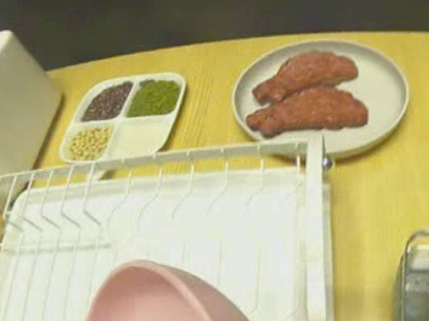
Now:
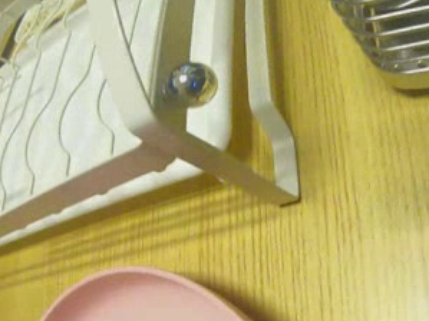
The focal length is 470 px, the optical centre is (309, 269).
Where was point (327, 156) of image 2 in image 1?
out of view
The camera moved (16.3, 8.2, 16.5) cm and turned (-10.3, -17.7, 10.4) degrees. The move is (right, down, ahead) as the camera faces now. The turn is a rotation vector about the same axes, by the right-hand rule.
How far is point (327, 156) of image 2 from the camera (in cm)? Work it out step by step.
Match in image 1: out of view, so can't triangulate
Depth ≈ 20.3 cm
